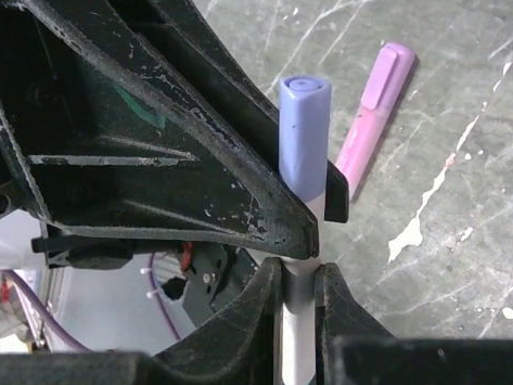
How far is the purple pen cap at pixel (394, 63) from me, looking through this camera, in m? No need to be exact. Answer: 0.30 meters
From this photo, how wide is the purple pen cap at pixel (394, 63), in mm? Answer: 24 millimeters
